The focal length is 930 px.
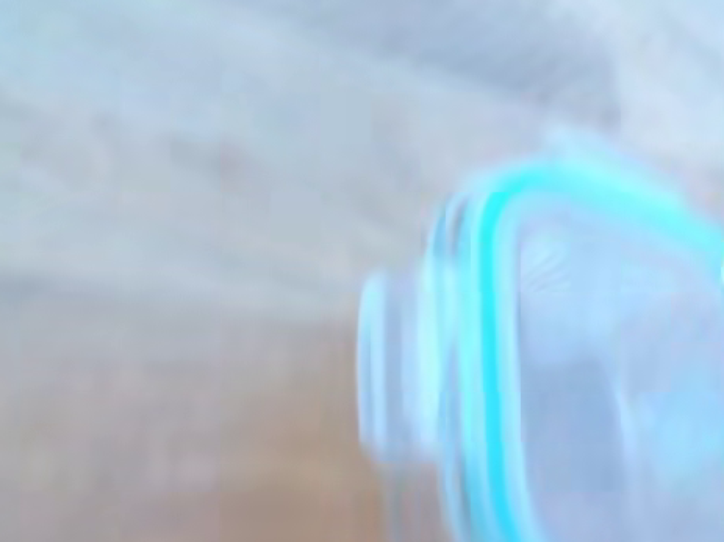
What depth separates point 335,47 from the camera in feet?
1.080

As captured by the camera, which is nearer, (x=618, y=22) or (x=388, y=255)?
(x=388, y=255)

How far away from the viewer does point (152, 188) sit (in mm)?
270

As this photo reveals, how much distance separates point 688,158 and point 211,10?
9.08 inches

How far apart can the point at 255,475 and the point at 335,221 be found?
0.089m

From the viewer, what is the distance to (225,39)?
0.997 ft

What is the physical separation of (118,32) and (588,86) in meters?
0.208

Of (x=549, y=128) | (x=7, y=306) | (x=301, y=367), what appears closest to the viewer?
(x=7, y=306)

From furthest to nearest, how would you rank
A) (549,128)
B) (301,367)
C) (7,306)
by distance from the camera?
1. (549,128)
2. (301,367)
3. (7,306)

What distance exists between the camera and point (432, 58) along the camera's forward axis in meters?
0.355

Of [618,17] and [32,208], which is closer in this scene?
[32,208]

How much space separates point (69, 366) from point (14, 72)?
3.34 inches

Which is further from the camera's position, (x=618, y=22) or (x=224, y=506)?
(x=618, y=22)

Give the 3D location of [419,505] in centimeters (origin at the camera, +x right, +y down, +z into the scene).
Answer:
(1.7, 7.0, 28.2)

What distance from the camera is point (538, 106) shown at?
37.9 centimetres

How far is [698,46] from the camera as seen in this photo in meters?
0.461

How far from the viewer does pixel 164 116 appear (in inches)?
11.07

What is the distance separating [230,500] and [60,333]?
2.47 inches

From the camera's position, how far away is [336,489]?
0.878 ft

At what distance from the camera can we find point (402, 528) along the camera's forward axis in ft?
0.903

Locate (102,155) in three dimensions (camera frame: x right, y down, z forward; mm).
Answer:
(-74, -33, 265)

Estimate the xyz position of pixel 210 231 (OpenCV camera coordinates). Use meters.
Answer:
(-0.045, -0.012, 0.275)

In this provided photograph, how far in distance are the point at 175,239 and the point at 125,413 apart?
0.176 ft
